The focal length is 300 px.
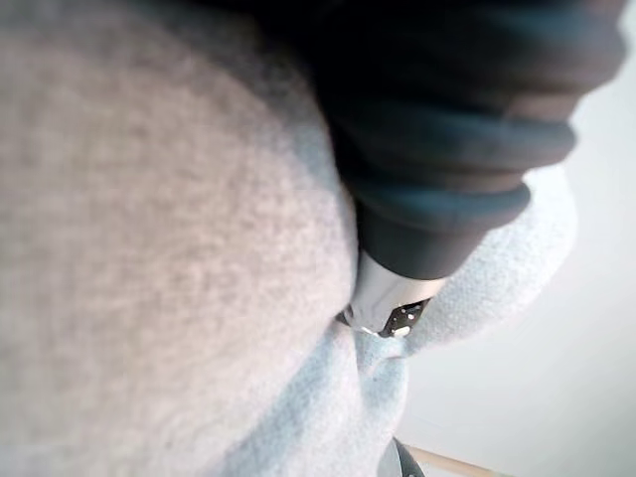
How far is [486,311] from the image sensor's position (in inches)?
3.46

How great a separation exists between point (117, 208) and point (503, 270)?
8.8 centimetres

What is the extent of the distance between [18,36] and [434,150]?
5.8 cm

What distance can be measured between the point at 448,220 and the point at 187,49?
0.168 feet

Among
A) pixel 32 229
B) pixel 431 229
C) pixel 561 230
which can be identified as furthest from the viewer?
pixel 561 230

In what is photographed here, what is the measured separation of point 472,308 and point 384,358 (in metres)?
0.039

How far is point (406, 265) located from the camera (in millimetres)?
67

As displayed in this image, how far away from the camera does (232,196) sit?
0.172 ft

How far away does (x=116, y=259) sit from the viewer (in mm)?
43

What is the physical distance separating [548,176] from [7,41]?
0.111m

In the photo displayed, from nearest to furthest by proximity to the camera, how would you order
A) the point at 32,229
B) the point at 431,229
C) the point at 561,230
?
the point at 32,229, the point at 431,229, the point at 561,230

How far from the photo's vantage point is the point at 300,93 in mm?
56

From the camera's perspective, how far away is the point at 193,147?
0.048 m

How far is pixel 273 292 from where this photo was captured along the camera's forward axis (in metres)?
0.061

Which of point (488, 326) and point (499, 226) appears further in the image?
point (488, 326)

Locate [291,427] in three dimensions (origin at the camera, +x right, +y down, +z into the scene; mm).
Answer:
(-9, 47, 78)

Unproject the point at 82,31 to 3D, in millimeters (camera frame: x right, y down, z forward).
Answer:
(-31, -28, 38)

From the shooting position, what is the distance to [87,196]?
0.134 feet

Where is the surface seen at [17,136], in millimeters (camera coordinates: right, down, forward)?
(-38, -14, 37)

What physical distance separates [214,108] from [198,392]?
0.049 m

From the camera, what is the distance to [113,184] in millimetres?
43

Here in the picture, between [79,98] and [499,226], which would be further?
[499,226]
